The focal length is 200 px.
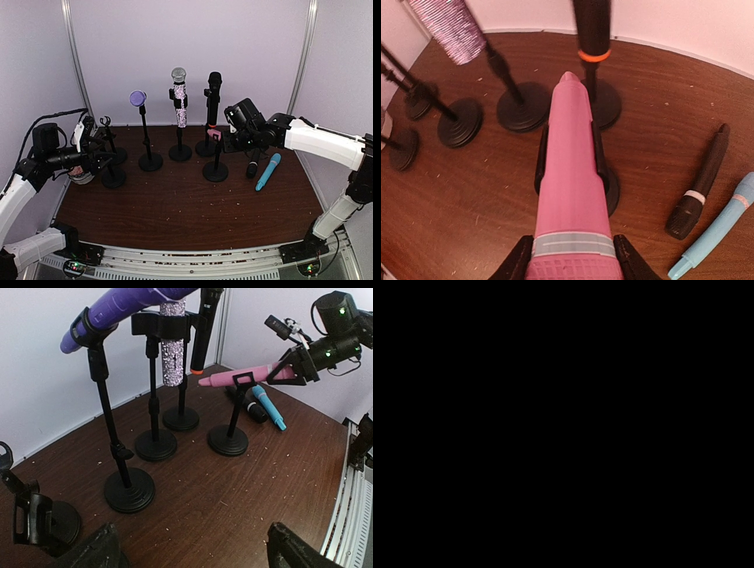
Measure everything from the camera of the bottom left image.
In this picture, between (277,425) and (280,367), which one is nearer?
(280,367)

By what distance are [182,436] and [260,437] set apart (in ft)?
0.761

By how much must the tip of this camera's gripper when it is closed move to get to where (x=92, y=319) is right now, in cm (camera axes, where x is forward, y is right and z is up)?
(5.8, -9.7, 16.3)

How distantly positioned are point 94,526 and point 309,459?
1.890 feet

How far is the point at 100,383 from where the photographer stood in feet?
0.740

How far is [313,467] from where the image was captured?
479 millimetres

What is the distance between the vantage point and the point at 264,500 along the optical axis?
1.321 feet

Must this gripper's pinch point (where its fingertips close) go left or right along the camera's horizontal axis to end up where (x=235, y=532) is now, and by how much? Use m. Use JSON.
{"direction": "right", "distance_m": 0.084}

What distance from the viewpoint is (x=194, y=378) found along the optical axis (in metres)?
0.815

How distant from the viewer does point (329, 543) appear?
0.314m

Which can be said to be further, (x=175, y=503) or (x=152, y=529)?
(x=175, y=503)

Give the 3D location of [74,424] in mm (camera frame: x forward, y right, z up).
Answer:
(555, -377, 31)

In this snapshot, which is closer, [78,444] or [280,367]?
[280,367]

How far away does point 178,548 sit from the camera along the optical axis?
1.043 ft

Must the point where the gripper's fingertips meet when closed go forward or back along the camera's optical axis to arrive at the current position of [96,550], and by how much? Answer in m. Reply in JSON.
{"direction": "back", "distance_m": 0.024}

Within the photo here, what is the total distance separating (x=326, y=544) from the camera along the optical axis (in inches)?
12.27

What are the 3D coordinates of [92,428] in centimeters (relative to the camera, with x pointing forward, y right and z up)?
(54.0, -29.8, 1.5)

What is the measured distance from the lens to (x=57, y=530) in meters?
0.292

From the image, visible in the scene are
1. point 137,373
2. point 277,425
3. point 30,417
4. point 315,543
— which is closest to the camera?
point 315,543

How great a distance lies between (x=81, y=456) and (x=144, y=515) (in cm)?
24.2

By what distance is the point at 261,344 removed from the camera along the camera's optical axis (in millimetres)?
813

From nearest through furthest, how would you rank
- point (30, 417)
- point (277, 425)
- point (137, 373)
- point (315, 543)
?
1. point (315, 543)
2. point (30, 417)
3. point (277, 425)
4. point (137, 373)

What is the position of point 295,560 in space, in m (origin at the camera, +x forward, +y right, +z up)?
(0.062, 0.043, -0.052)

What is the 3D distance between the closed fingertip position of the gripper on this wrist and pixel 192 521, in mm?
294

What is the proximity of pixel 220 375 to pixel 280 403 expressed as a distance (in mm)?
414

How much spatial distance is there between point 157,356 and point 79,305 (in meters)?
0.310

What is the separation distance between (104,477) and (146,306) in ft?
1.279
